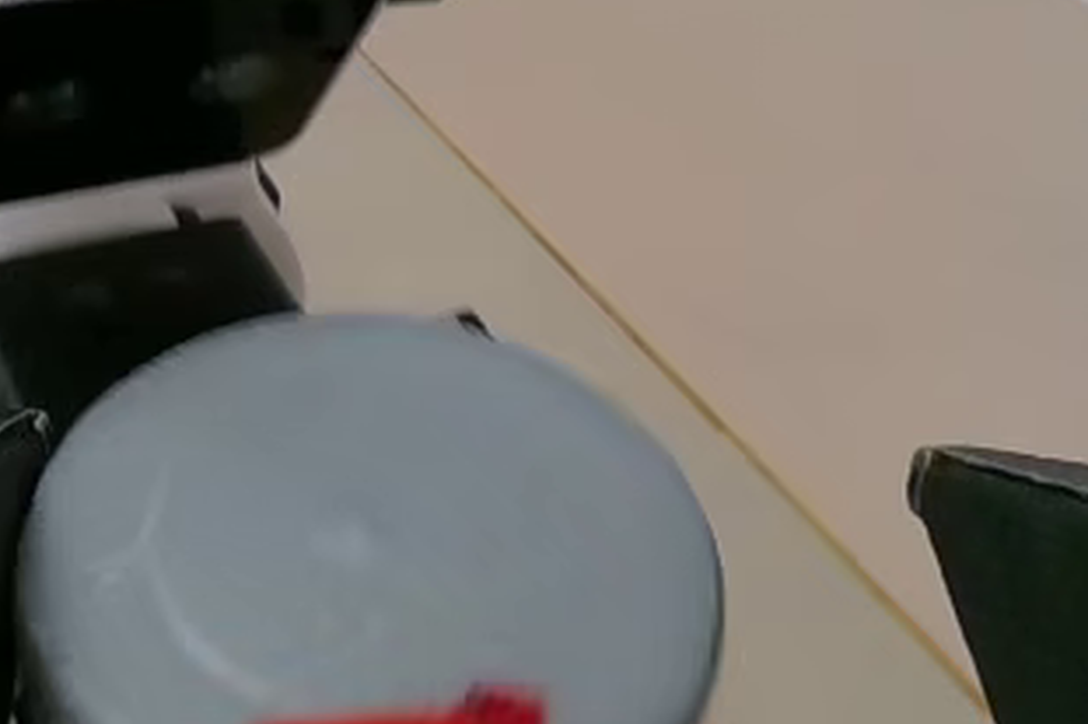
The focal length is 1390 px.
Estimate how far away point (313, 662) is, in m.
0.08
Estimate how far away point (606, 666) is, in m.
0.08
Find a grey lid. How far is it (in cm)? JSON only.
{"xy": [320, 519], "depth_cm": 8.9}
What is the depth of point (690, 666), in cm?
8.4
